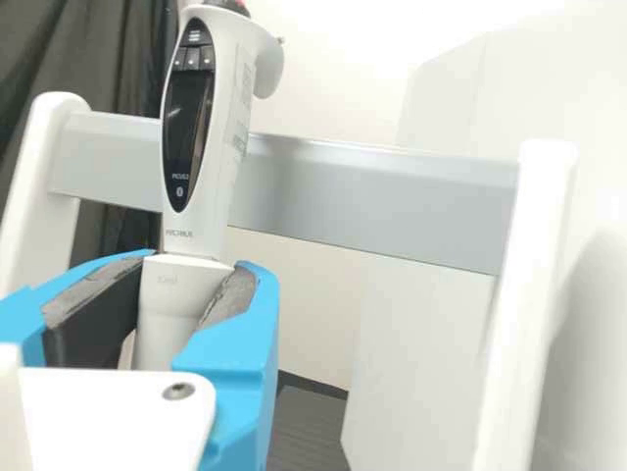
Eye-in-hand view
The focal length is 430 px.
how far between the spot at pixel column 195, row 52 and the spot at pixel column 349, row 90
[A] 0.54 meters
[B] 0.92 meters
B
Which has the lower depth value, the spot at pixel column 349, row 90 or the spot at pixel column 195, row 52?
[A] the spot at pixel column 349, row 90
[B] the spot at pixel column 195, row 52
B
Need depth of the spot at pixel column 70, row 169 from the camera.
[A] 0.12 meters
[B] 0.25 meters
B
